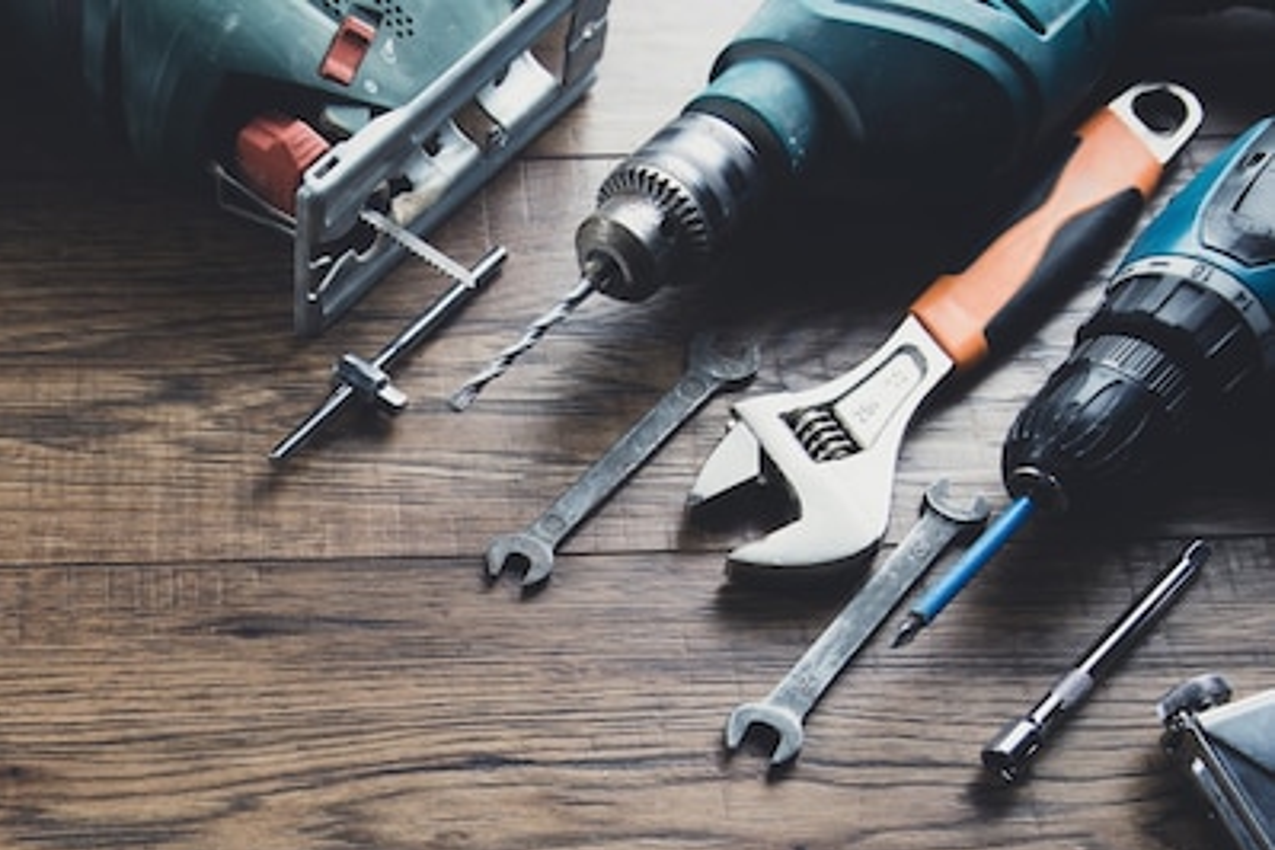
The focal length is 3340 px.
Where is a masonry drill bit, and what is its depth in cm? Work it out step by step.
Pixel: (522, 346)
Edge pixels: (452, 407), (592, 279)
Apparent size = sqrt((592 - 452)^2 + (407 - 279)^2) = 190 px
Real size: about 6.8 cm
Distance from the camera = focal length * real size / apparent size = 3340 * 6.8 / 190 = 119.5 cm
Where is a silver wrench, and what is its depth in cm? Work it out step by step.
Pixel: (854, 624)
Edge pixels: (736, 749), (979, 496)
Apparent size = sqrt((979 - 736)^2 + (749 - 496)^2) = 351 px
Real size: about 12.0 cm
Distance from the camera = focal length * real size / apparent size = 3340 * 12.0 / 351 = 114.2 cm
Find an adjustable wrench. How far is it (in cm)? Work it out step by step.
Pixel: (941, 346)
Edge pixels: (730, 570), (1190, 97)
Apparent size = sqrt((1190 - 730)^2 + (570 - 97)^2) = 660 px
Real size: about 23.3 cm
Distance from the camera = focal length * real size / apparent size = 3340 * 23.3 / 660 = 117.9 cm
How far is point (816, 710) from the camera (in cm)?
113.3
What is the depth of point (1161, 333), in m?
1.128
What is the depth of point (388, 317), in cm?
122.3
